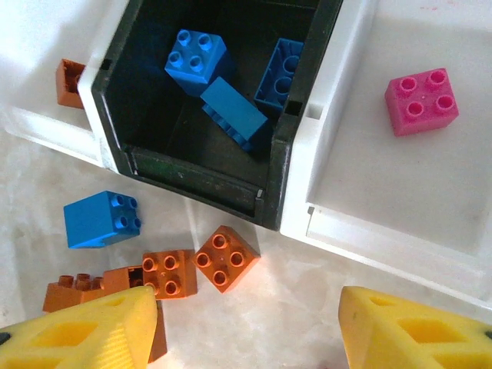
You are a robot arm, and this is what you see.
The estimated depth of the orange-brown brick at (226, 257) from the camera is 19.4 cm.
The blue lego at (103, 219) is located 15.4 cm from the end effector's fingertips.
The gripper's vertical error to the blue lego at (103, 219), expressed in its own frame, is 3.8 cm down.
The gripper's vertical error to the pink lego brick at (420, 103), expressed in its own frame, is 4.1 cm up.
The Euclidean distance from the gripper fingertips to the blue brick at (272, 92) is 15.1 cm.
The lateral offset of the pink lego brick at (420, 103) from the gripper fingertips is 10.1 cm right.
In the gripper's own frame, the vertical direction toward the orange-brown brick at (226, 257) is down.
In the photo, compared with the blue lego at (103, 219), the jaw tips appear lower.
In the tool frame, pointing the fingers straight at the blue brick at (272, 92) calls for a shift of 1.8 cm right and 4.1 cm up.
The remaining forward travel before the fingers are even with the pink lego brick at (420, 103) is 10.9 cm.
